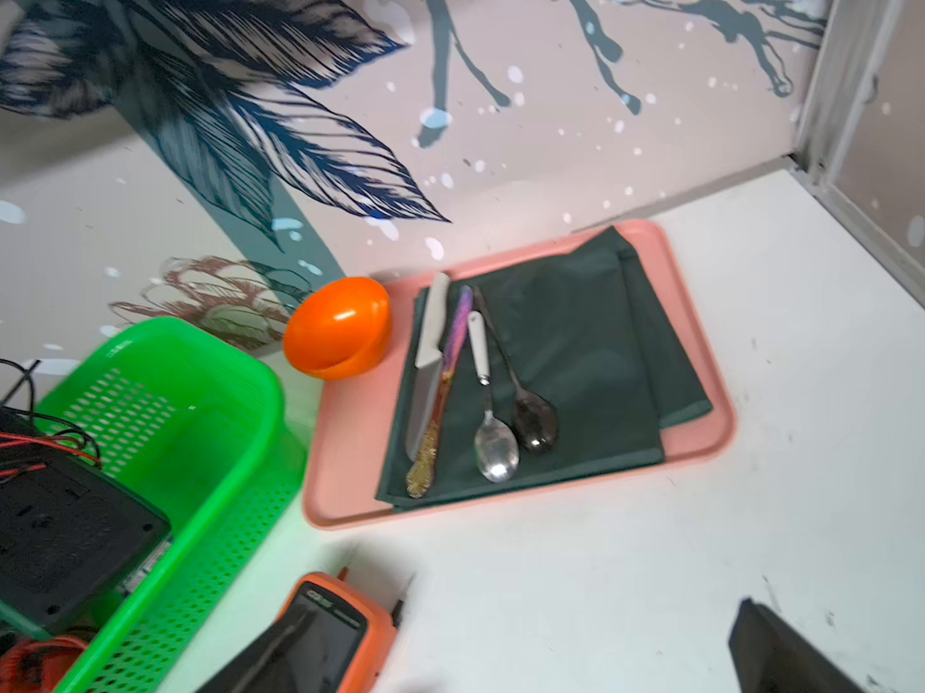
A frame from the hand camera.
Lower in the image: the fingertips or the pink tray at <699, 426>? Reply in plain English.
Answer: In the image, the fingertips appear lower than the pink tray at <699, 426>.
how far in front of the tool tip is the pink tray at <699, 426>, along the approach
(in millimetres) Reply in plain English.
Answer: Looking down the gripper's axis, the fingertips are behind the pink tray at <699, 426> by 239 millimetres.
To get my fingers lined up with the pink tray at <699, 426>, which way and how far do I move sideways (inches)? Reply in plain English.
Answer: The off-center distance of the pink tray at <699, 426> from the gripper centerline is 5.6 inches to the right.
